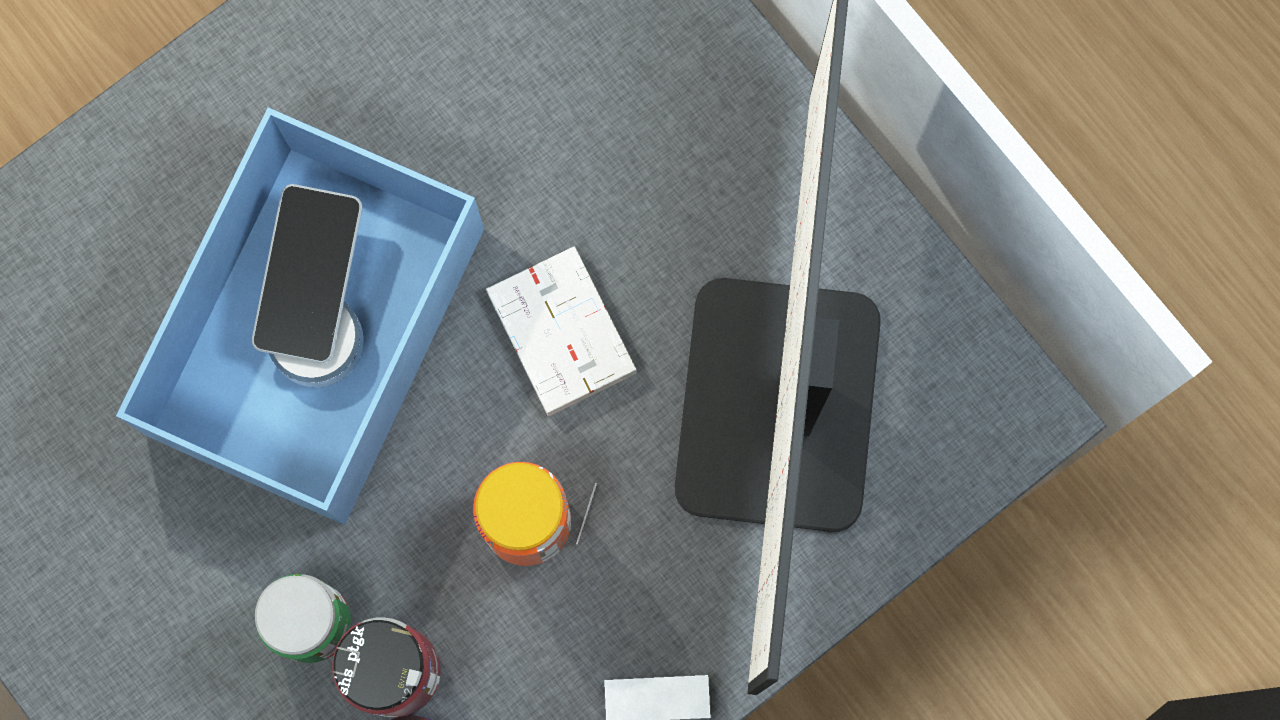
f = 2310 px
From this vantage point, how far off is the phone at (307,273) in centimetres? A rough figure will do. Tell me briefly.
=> The scene depth at the phone at (307,273) is 206 centimeters.
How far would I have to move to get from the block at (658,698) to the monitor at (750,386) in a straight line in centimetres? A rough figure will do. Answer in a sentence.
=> The estimated distance from the monitor at (750,386) to the block at (658,698) is 29 centimeters.
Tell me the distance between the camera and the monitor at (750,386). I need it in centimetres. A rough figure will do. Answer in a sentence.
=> The range from the camera to the monitor at (750,386) is 209 centimeters.
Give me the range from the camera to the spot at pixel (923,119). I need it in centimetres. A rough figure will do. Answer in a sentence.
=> In this image, the depth of the spot at pixel (923,119) is roughly 204 centimeters.
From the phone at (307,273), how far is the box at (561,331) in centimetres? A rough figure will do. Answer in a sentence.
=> The phone at (307,273) and the box at (561,331) are 23 centimeters apart.
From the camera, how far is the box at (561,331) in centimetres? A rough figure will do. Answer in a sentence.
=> The picture puts the box at (561,331) at a depth of 209 centimeters.
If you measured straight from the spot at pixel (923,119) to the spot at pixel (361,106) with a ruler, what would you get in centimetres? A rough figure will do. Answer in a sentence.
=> The vector from the spot at pixel (923,119) to the spot at pixel (361,106) has a length of 52 centimeters.
